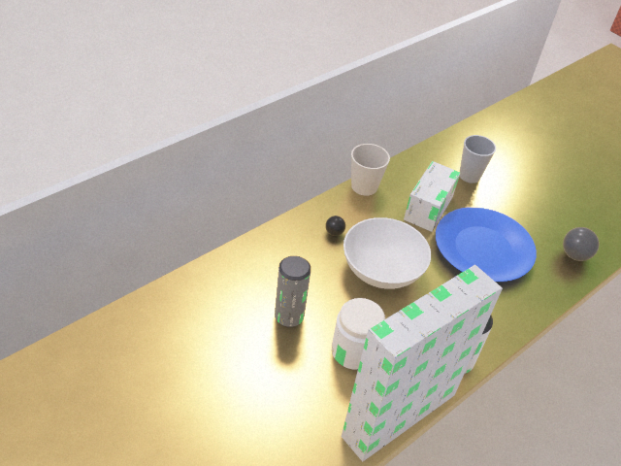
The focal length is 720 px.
The distance between the lens and the bowl at (386, 252) is 5 ft.
From the camera, the cup at (475, 157) is more distant than the can at (292, 290) by 1 ft.
The distance from the bowl at (386, 252) to the can at (292, 290) is 1 ft.
Measured in 3D, the distance from the cup at (475, 157) to the spot at (475, 420) is 3 ft.
The segment joining the spot at (319, 260) and the spot at (458, 386) has a length of 1 ft.
The distance between the lens and the box at (431, 196) is 5 ft.
